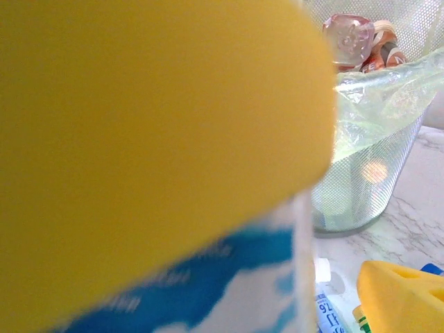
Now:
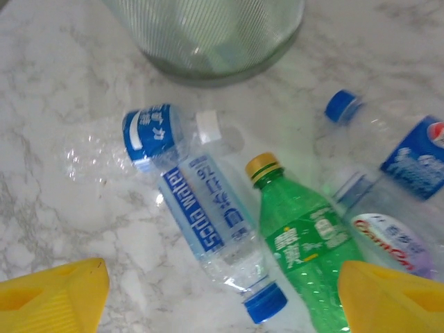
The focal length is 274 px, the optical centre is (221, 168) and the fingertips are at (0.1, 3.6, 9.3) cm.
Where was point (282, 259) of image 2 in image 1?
out of view
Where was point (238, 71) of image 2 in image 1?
[342, 231]
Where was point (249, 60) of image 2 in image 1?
[352, 225]
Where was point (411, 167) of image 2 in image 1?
out of view
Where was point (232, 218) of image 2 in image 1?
out of view
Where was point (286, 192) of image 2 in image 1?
out of view
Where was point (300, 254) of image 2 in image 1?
out of view
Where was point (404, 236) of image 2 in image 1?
out of view
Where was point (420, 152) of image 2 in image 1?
out of view
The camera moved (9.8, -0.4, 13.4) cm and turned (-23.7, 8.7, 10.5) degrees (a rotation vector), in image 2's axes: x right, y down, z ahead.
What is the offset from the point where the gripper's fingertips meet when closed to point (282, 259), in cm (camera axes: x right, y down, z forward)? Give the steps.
Match in image 1: out of view, so can't triangulate
Estimated depth ≈ 20.5 cm
Right of the camera = (x - centre x) * depth / focal length = (282 - 221) * 20.5 / 274 = 4.6 cm
Down from the camera = (y - centre y) * depth / focal length = (259 - 168) * 20.5 / 274 = 6.8 cm
From the fingertips = (right, down, depth) - fingertips = (4.6, 6.8, 20.5) - (0.1, 3.6, 9.3) = (4.5, 3.2, 11.2) cm
Between the fingers? no
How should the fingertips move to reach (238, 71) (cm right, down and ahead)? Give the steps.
Match in image 1: (342, 231)
Lens distortion: small
With the camera's turn undone = (342, 231) rotated by (23.7, -8.7, -10.5) degrees = (294, 98)
Shift in x = 294 - 238 = 56 px
Pixels from centre = 294 - 221 = 73 px
Depth = (focal length * move right - pixels from centre * move ahead) / shift = (274 * 9.8 - 73 * 13.4) / 56 = (2685.2 - 978.2) / 56 = 1707 / 56 = 30.5 cm
Right of the camera = (x - centre x) * depth / focal length = (238 - 221) * 30.5 / 274 = 1.9 cm
Down from the camera = (y - centre y) * depth / focal length = (71 - 168) * 30.5 / 274 = -10.8 cm
From the fingertips = (right, down, depth) - fingertips = (1.9, -10.8, 30.5) - (0.1, 3.6, 9.3) = (1.8, -14.4, 21.2) cm
Between the fingers? no
